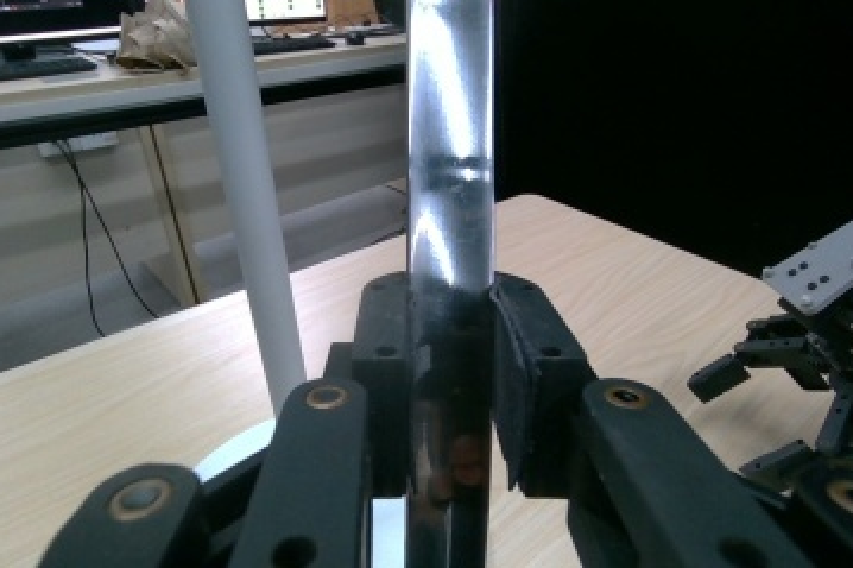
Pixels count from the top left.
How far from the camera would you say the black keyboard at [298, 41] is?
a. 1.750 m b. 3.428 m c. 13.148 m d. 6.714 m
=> a. 1.750 m
